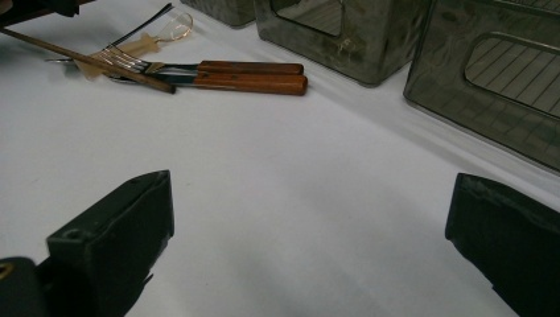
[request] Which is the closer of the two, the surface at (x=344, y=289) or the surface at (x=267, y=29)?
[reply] The surface at (x=344, y=289).
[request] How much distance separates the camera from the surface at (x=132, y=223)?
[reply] 68 mm.
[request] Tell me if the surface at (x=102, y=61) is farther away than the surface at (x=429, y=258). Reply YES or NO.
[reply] YES.
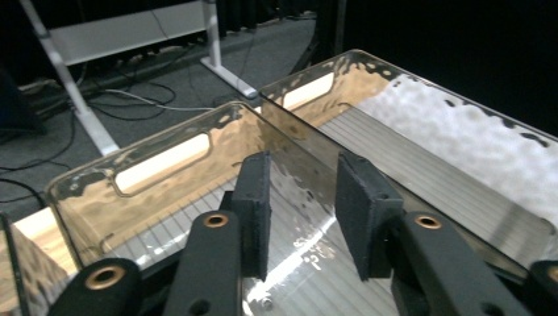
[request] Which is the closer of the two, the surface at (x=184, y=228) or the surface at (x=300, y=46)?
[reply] The surface at (x=184, y=228).
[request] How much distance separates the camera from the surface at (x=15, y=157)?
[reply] 1168 mm.
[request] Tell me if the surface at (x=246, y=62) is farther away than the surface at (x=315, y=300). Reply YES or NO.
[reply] YES.
